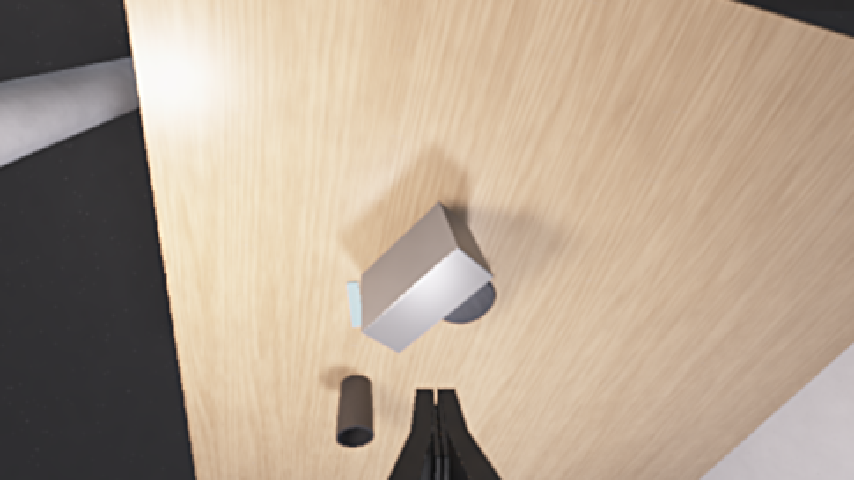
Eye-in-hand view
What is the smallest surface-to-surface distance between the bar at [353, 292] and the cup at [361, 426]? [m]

Around 0.107 m.

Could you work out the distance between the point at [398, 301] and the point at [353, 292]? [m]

Around 0.128 m.

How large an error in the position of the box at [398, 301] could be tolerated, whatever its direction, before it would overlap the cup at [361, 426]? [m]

Around 0.166 m.

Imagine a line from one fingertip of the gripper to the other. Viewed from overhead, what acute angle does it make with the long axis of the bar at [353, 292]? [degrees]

Around 89 deg.

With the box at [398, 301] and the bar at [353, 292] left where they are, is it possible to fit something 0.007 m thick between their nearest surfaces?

Yes.

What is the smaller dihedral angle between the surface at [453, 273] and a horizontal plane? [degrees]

Around 0 deg.

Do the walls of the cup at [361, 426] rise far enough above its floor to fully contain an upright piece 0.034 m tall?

Yes.

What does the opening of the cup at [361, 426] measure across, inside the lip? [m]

Around 0.047 m.

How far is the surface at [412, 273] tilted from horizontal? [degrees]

Around 89 deg.

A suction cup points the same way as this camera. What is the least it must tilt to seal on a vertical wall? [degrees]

Around 56 deg.

